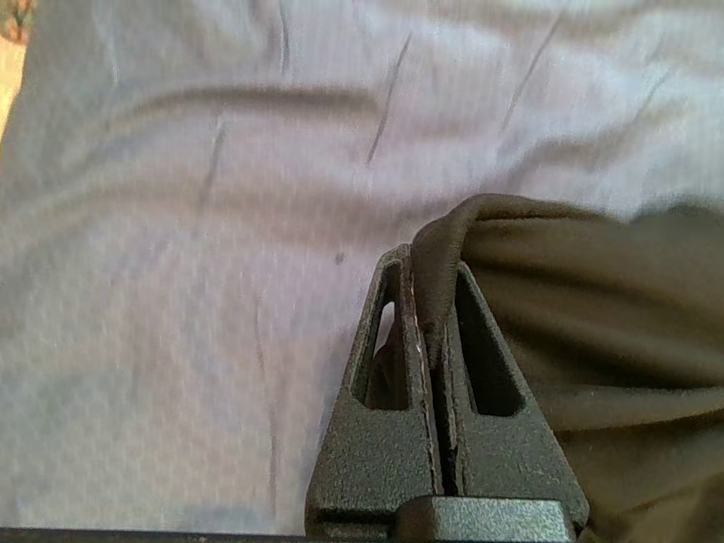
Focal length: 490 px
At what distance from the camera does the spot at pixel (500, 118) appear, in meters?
approx. 0.24 meters

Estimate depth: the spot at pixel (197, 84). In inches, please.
approx. 9 inches

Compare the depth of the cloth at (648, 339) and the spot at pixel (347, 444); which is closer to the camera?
the spot at pixel (347, 444)

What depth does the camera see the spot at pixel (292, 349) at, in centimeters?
approx. 21 centimeters

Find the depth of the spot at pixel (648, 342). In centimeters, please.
approx. 19 centimeters

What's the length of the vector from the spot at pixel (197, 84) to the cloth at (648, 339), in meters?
approx. 0.22 meters

